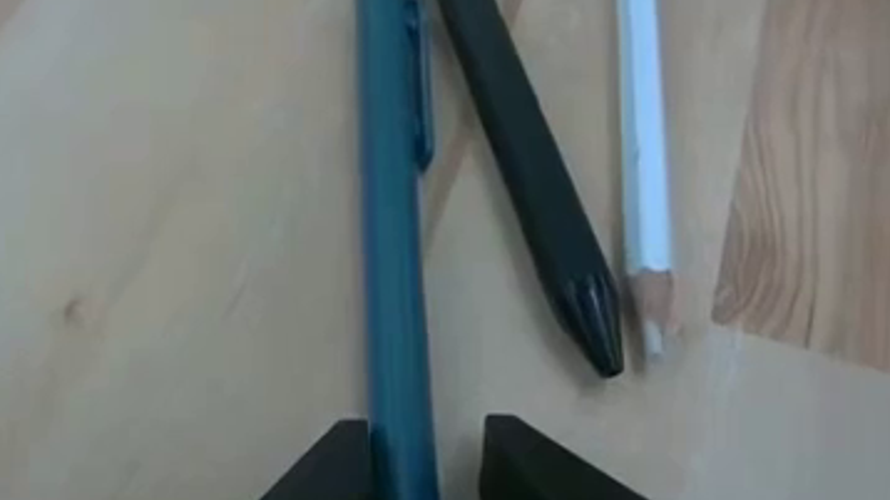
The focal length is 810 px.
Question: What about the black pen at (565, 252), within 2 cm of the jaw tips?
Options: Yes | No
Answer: No

